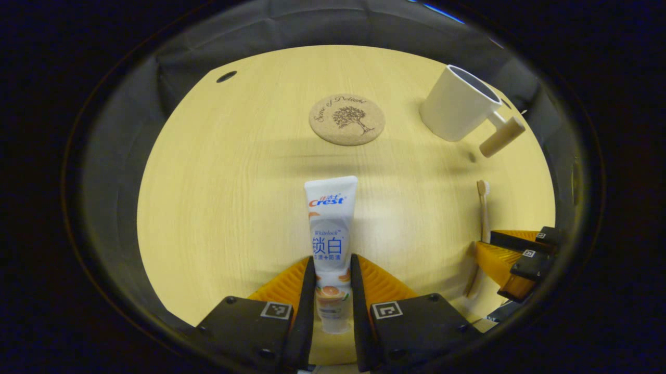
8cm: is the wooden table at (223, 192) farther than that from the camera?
Yes
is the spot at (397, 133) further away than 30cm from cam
No
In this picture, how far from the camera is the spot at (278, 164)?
It's 18cm away.
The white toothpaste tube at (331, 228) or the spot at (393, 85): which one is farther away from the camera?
My answer is the spot at (393, 85).
